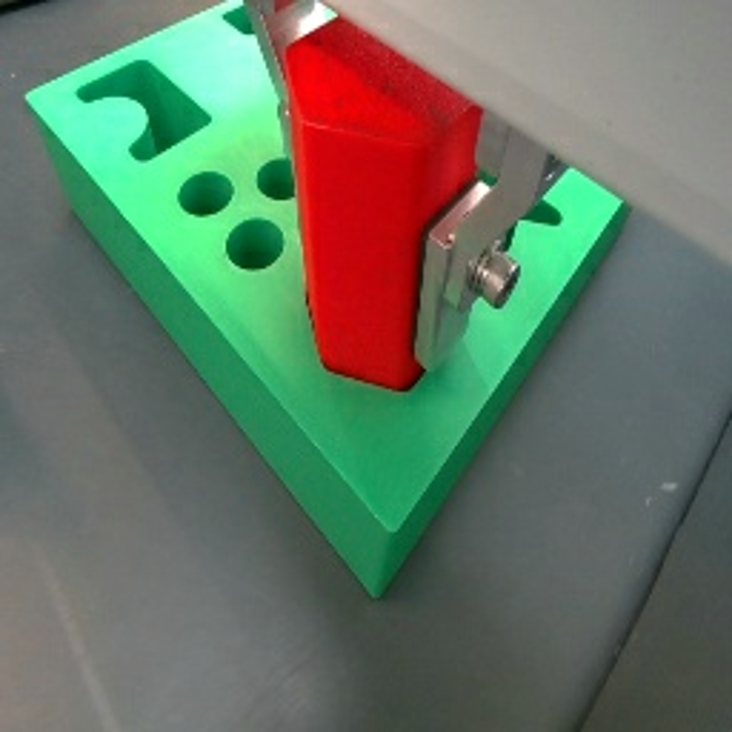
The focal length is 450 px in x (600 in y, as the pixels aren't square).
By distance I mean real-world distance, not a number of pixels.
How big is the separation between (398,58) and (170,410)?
14.3 cm

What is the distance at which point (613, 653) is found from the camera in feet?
0.520

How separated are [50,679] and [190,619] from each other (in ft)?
0.147

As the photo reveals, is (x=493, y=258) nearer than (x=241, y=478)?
Yes

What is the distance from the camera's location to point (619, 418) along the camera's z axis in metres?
0.205

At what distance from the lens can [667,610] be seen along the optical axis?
0.504 feet

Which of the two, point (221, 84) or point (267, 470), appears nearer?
point (267, 470)

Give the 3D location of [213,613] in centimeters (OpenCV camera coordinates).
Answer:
(-5.1, 6.6, 15.7)

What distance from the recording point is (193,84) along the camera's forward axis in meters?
0.224

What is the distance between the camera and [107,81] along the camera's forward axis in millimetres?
227

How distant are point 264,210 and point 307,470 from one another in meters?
0.089

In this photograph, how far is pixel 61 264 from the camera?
0.751 ft

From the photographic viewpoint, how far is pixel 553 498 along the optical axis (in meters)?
0.185

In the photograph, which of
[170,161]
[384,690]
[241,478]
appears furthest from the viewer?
[170,161]

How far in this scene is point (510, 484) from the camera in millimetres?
187

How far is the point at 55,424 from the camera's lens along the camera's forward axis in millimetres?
187

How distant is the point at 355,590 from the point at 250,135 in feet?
0.532

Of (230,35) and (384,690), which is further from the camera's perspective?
(230,35)

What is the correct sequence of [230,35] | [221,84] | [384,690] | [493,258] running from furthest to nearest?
[230,35]
[221,84]
[384,690]
[493,258]

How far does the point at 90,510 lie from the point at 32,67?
0.897ft

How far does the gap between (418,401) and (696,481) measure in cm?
13.5

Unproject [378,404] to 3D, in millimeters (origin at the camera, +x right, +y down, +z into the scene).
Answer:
(7, 10, 151)

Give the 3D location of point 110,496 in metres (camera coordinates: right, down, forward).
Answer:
(-0.098, 0.039, 0.175)
